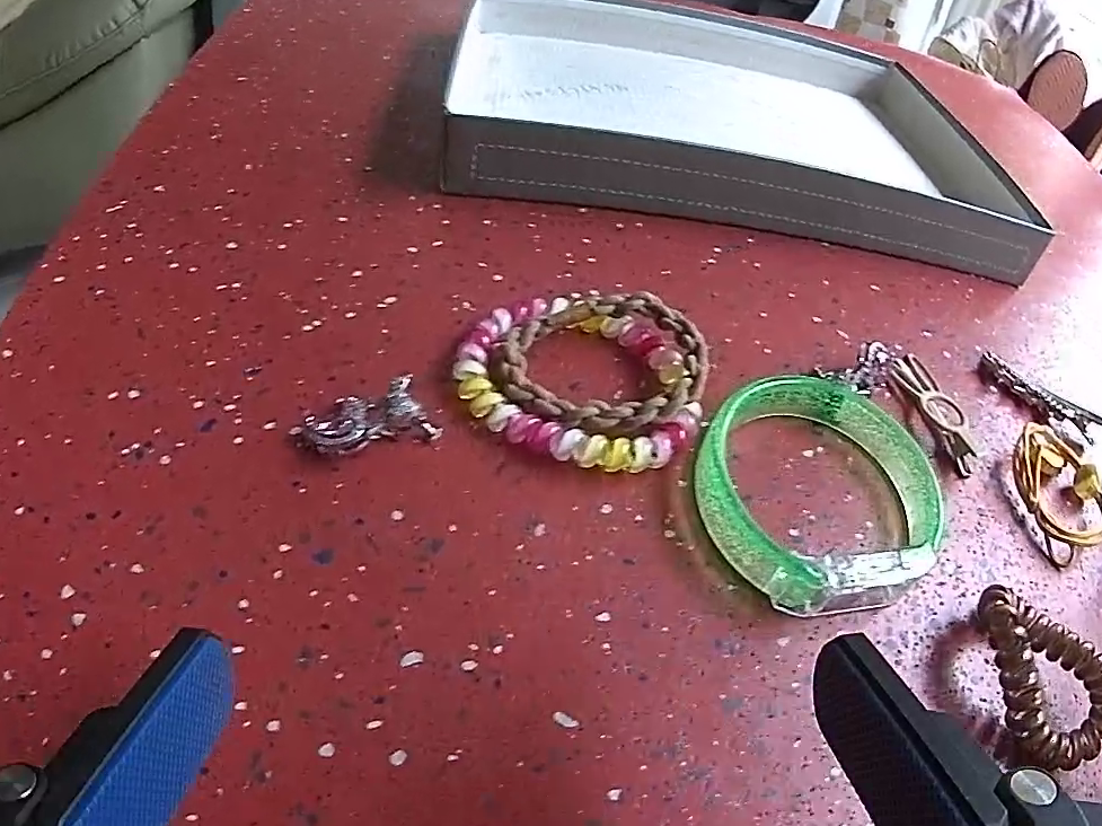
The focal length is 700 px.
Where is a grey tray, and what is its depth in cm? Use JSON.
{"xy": [590, 98], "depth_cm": 33.0}
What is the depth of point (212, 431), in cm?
18.6
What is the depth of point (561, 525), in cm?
17.6
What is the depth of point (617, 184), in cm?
25.7
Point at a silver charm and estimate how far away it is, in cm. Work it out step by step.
Location: (352, 424)
Endpoints: (309, 448), (420, 407)
Size in pixels = √((420 - 309)² + (448 - 407)²) = 118 px
Actual size ≈ 3.2 cm
Distance from the camera = focal length · actual size / size in pixels = 700 · 3.2 / 118 = 19.0 cm
